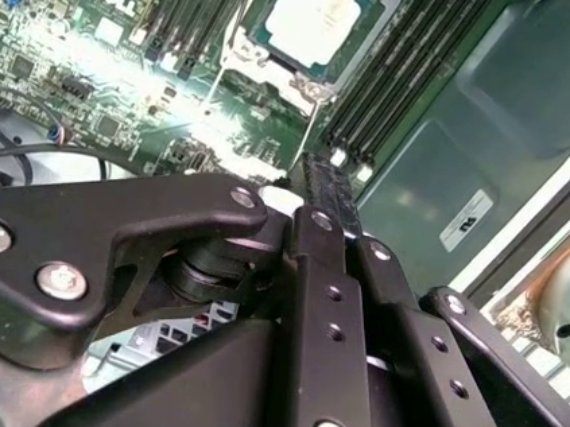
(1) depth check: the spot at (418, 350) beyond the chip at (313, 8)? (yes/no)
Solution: No.
